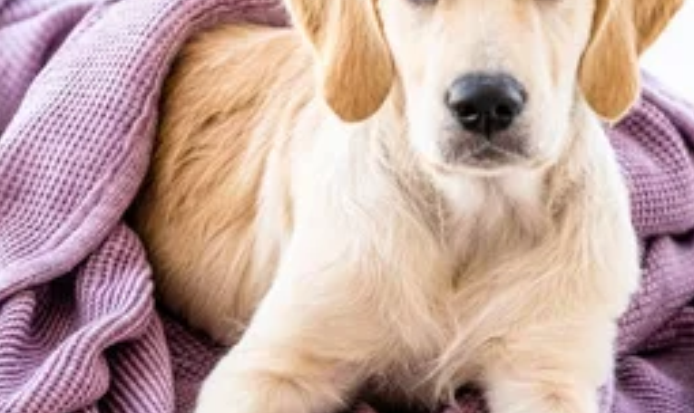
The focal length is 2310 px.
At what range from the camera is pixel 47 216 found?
3.00 meters

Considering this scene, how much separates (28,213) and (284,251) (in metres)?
0.37

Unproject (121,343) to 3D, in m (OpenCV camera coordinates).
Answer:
(-0.28, 0.17, 2.83)

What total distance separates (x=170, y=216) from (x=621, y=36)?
74cm

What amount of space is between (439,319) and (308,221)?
0.20m

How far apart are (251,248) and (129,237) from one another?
167 millimetres

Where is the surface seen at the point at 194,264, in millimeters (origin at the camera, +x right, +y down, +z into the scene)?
(-200, 77, 3036)

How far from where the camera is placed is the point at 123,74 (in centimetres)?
310

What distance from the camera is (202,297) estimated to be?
3.03 metres

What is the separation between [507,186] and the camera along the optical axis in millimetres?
2685

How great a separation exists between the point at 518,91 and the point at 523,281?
353mm

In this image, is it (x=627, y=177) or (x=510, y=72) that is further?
(x=627, y=177)

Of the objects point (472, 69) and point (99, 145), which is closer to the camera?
point (472, 69)

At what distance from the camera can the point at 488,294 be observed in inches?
107

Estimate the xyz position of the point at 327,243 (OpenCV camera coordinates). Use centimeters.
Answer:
(-2, 4, 273)

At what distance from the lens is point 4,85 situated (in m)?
3.53

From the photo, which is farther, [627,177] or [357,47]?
[627,177]

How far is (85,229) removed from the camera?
9.72ft

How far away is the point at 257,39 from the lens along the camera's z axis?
10.4 ft

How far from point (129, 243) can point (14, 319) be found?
244 mm

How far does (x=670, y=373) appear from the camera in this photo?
10.0 ft
